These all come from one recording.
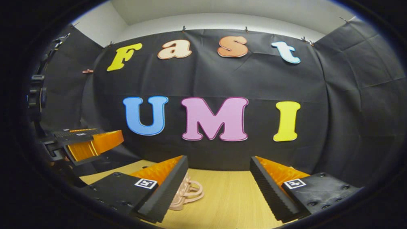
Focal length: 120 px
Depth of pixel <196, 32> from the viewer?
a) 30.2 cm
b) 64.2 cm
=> b
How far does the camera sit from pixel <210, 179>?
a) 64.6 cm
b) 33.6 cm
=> a
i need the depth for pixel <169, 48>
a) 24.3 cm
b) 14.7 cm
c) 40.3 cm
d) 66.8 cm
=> d
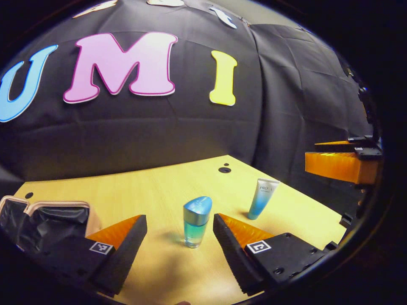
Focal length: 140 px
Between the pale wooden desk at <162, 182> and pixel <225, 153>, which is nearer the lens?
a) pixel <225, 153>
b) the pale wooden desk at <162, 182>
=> b
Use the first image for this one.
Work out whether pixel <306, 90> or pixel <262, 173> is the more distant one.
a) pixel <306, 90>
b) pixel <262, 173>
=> a
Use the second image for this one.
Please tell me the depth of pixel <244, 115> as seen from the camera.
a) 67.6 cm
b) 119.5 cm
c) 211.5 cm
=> a
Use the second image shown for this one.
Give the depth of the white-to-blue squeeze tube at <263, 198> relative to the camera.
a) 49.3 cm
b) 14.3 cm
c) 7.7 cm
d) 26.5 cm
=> d
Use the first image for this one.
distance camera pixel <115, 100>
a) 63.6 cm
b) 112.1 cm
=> a
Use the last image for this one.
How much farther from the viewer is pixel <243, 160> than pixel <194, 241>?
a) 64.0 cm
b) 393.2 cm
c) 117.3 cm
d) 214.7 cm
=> a
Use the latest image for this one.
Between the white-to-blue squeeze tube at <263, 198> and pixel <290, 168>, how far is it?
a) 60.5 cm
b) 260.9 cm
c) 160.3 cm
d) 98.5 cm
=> a
